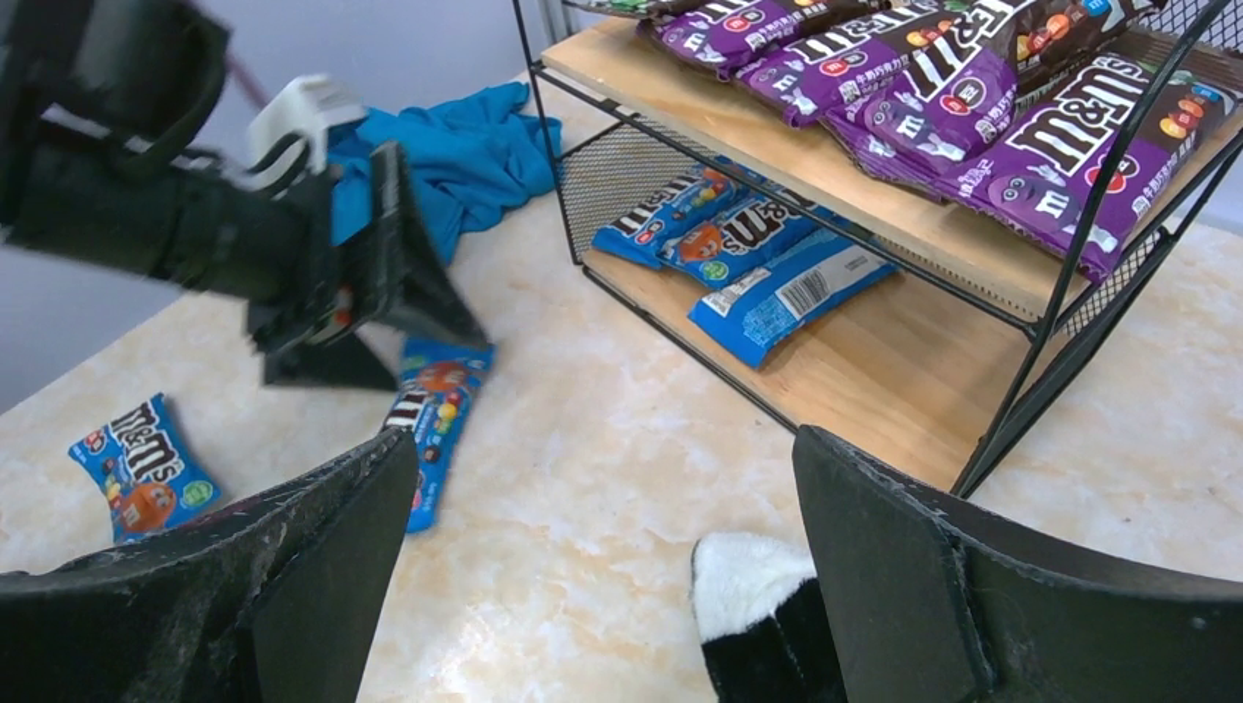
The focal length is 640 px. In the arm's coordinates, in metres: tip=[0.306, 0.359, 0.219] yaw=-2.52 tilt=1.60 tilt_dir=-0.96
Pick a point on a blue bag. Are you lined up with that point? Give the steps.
Blue bag: at (752, 314)
Spot straight below the gripper: (669, 683)
Offset right in the image ≈ 0.065 m
Offset up in the image ≈ 0.190 m
Image right, in the arm's axes = (cos(yaw), sin(yaw)) = (cos(-2.52), sin(-2.52)) = (-0.813, -0.582)
Image up, in the arm's axes = (-sin(yaw), cos(yaw)) = (0.582, -0.813)
Move = offset right × image right + offset up × image up = 0.065 × (-0.813, -0.582) + 0.190 × (0.582, -0.813) = (0.058, -0.192) m
Target = tip + move = (0.306, 0.359) + (0.058, -0.192) = (0.364, 0.167) m
Distance to move = √(0.058² + (-0.192)²) = 0.201 m
Lined up (within 0.02 m)? 0.201 ≥ 0.02, so no
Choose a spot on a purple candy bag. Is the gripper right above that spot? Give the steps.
Purple candy bag: at (1025, 183)
Spot straight below the gripper: (669, 683)
Offset right in the image ≈ 0.138 m
Offset up in the image ≈ 0.094 m
Image right, in the arm's axes = (cos(yaw), sin(yaw)) = (cos(-2.52), sin(-2.52)) = (-0.813, -0.582)
Image up, in the arm's axes = (-sin(yaw), cos(yaw)) = (0.582, -0.813)
Move = offset right × image right + offset up × image up = 0.138 × (-0.813, -0.582) + 0.094 × (0.582, -0.813) = (-0.057, -0.157) m
Target = tip + move = (0.306, 0.359) + (-0.057, -0.157) = (0.249, 0.202) m
Distance to move = √((-0.057)² + (-0.157)²) = 0.167 m
Lined up (within 0.02 m)? 0.167 ≥ 0.02, so no
